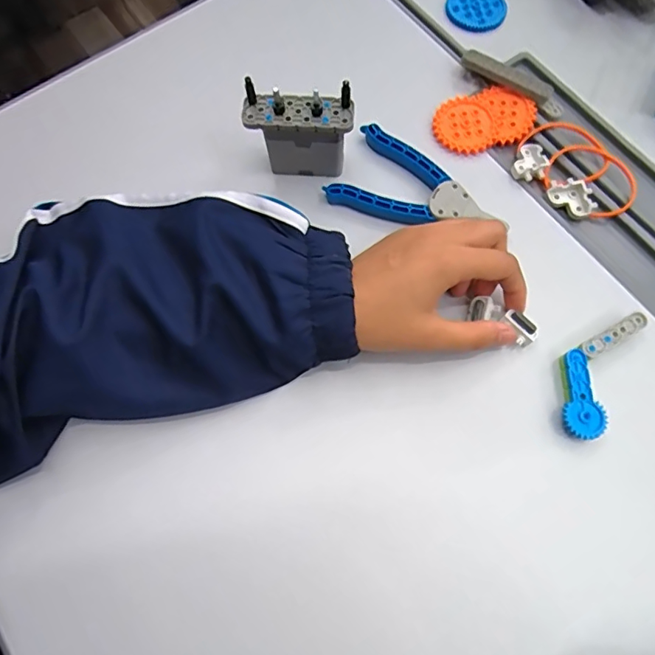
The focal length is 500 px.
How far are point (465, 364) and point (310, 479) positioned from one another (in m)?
0.126

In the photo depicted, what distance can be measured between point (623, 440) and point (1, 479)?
15.20 inches

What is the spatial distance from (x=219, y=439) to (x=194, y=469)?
0.90 inches

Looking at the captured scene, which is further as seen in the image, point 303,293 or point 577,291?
point 577,291

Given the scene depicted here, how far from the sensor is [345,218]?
0.368 m

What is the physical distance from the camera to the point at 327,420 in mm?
316

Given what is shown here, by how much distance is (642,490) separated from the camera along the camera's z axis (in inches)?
11.95

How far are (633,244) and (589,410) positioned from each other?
138 mm

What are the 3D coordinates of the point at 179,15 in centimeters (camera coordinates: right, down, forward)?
(-12.9, -27.3, 43.3)

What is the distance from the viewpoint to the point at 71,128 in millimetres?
447

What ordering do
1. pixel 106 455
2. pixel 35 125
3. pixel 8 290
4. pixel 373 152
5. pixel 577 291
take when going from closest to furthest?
pixel 8 290 < pixel 106 455 < pixel 577 291 < pixel 373 152 < pixel 35 125

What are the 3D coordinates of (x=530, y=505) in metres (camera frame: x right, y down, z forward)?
(0.125, 0.109, 0.304)

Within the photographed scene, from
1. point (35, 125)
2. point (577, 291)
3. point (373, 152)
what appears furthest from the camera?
point (35, 125)

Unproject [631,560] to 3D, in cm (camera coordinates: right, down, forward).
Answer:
(17.9, 13.7, 29.2)

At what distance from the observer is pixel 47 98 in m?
0.413

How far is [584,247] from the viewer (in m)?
0.361

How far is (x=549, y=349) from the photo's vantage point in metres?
0.331

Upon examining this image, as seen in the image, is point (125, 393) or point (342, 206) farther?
point (342, 206)

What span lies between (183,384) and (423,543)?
0.175 m

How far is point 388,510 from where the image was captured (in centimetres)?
30.5

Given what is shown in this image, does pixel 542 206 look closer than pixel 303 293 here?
No

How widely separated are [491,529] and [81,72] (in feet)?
1.541

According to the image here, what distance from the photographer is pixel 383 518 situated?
0.998 feet
